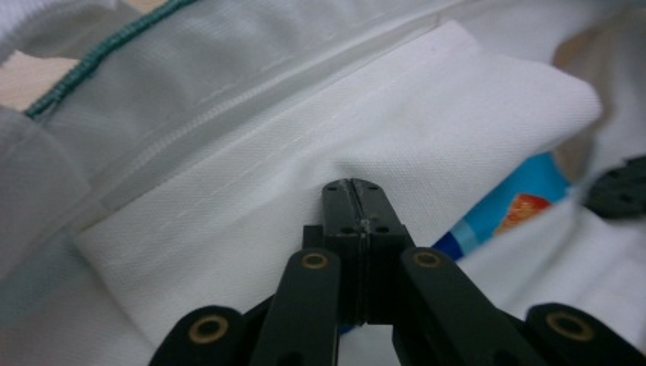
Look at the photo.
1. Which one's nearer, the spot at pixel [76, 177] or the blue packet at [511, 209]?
The spot at pixel [76, 177].
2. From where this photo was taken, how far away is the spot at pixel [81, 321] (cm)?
Approximately 9.9 centimetres.
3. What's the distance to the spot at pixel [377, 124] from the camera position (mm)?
Approximately 141 millimetres.
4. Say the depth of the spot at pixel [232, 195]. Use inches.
Approximately 4.5 inches.
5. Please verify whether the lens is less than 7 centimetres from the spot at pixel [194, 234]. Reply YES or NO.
NO.
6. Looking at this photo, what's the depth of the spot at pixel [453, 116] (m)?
Approximately 0.149 metres.
